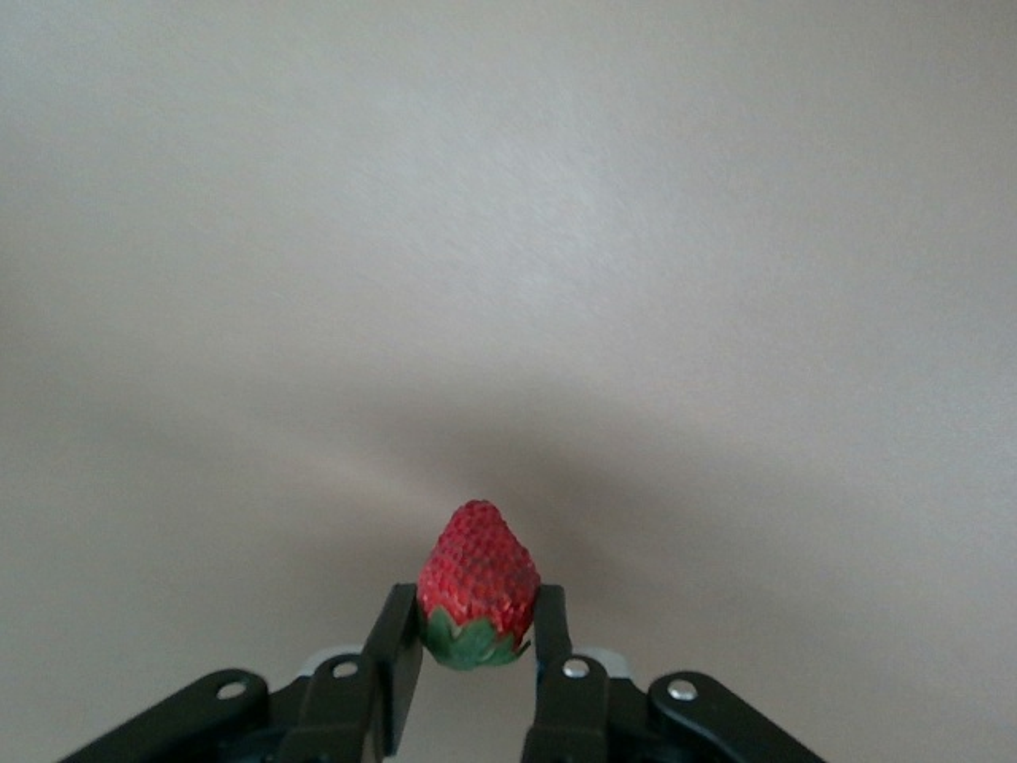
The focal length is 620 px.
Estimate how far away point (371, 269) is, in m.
0.258
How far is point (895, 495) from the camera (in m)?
0.257
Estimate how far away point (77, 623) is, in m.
0.283
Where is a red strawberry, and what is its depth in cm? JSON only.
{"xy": [479, 580], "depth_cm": 14.5}
